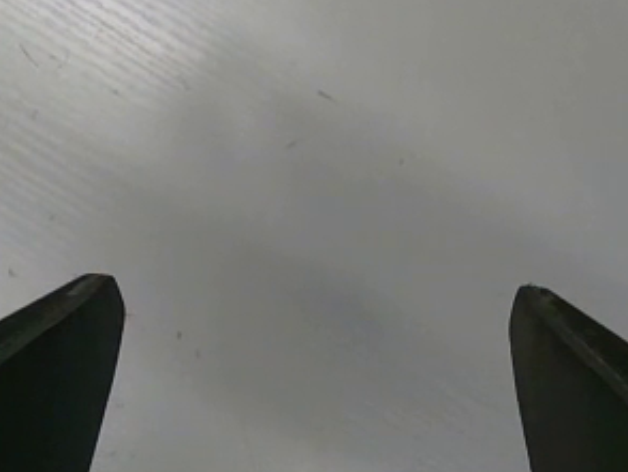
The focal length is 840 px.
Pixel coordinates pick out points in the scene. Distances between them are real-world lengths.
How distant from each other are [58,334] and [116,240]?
24.8cm

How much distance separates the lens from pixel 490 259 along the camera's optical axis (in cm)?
38.9

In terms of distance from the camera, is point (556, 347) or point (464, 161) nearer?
point (556, 347)

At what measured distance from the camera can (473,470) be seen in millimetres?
406

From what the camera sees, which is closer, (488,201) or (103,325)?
(103,325)

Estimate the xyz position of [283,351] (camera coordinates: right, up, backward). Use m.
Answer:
(-0.014, -0.052, -0.383)

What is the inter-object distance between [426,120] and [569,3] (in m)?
0.085

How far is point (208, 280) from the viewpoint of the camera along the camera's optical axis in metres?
0.373

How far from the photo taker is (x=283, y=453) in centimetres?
39.2

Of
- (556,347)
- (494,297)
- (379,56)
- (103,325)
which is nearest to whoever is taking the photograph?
(556,347)

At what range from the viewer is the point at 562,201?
388 millimetres

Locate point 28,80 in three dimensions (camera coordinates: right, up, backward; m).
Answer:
(-0.118, 0.065, -0.349)

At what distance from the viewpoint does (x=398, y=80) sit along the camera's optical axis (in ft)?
1.209

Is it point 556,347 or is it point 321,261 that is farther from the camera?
point 321,261

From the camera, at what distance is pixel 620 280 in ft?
1.310

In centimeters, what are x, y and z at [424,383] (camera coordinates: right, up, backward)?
(5.2, -6.9, -39.5)

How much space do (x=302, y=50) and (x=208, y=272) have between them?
0.345ft

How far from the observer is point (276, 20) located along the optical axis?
0.357 m

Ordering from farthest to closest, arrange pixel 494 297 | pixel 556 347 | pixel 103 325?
pixel 494 297
pixel 103 325
pixel 556 347

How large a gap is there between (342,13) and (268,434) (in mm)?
192

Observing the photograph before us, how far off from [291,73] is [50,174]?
0.111 metres

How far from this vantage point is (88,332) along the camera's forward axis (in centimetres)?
13.6

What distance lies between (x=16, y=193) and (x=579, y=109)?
252 millimetres
